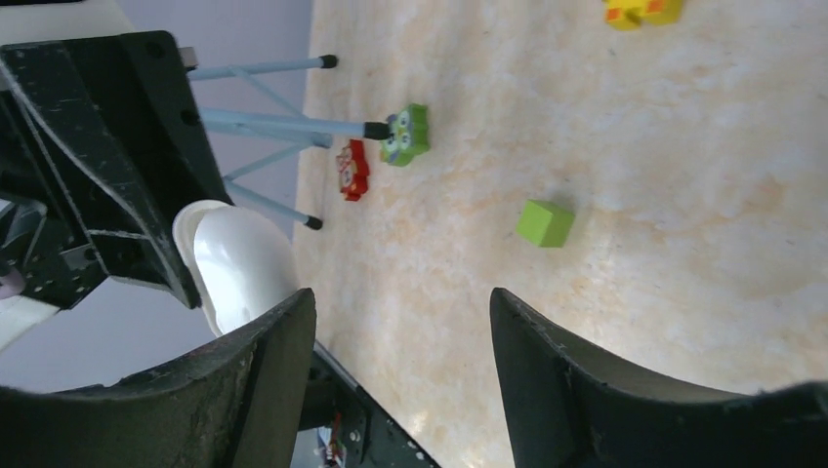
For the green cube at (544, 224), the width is 3.3 cm.
